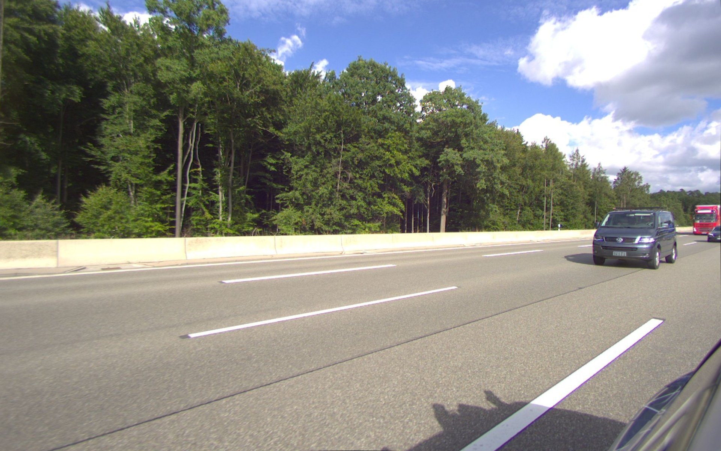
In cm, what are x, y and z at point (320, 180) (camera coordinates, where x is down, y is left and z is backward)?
(-473, 426, -4512)

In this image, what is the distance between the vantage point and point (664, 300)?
23.5 ft

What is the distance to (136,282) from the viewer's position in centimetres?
870

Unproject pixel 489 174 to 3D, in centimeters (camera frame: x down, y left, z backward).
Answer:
(-736, -2226, -6192)

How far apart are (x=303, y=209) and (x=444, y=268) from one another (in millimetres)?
36054

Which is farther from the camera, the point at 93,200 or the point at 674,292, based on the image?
the point at 93,200

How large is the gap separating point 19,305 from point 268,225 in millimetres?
56960

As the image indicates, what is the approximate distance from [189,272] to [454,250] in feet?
42.0

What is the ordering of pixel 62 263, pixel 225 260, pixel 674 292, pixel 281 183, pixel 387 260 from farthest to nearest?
pixel 281 183 > pixel 387 260 > pixel 225 260 > pixel 62 263 > pixel 674 292

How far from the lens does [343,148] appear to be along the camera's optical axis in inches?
1867

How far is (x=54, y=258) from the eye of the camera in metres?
10.7

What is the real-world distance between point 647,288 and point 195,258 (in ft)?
42.7

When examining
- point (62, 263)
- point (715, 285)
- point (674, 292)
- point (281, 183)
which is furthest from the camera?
point (281, 183)

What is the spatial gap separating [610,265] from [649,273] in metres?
2.06

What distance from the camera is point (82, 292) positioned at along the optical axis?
747 cm

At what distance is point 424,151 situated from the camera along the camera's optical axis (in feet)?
202

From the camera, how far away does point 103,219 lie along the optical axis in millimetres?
29385

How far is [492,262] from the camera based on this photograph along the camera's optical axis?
13495 mm

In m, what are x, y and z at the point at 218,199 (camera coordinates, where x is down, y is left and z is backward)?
(-2.76, 18.02, -49.01)

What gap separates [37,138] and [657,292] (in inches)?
1853

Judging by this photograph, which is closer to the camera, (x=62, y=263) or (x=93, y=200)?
(x=62, y=263)

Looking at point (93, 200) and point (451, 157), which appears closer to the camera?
point (93, 200)

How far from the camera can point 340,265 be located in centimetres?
1241
